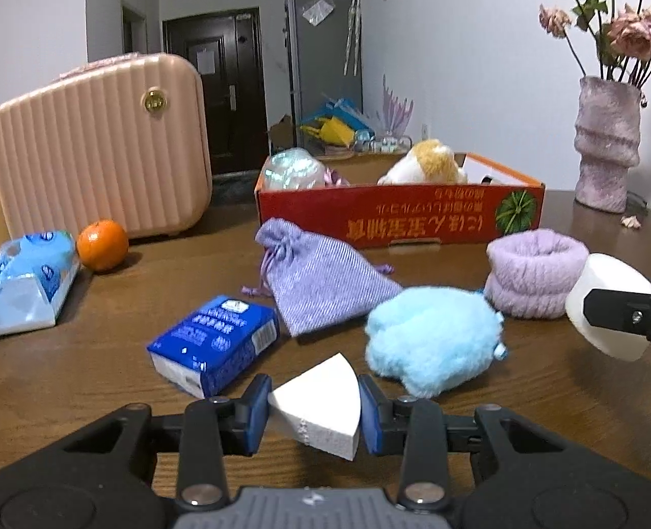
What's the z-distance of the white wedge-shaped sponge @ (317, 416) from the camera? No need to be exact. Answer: ~13 cm.
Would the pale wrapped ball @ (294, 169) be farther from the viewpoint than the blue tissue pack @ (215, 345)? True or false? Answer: True.
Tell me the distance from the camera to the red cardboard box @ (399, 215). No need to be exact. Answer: ~39 cm.
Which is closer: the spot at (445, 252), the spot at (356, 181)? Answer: The spot at (445, 252).
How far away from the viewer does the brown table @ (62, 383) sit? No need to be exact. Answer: ~22 cm.
